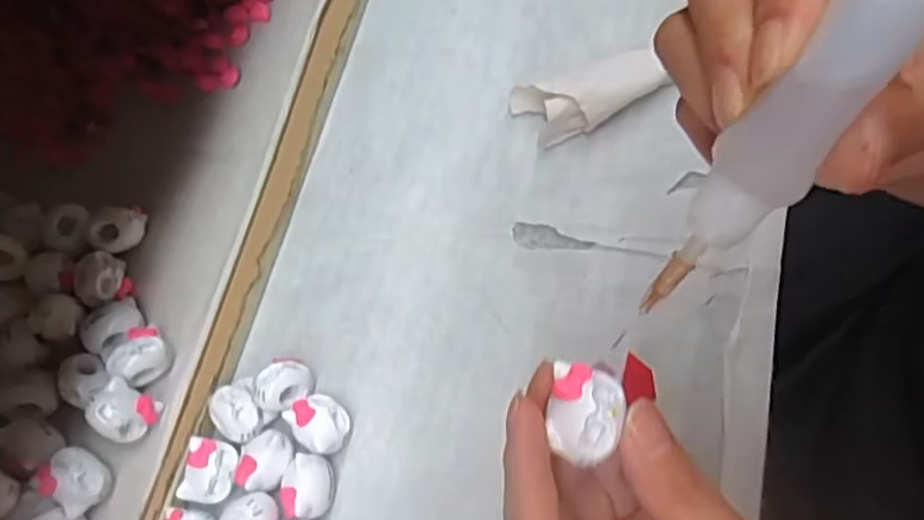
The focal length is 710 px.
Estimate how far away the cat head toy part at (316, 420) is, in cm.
30.3
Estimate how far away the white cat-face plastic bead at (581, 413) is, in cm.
19.2
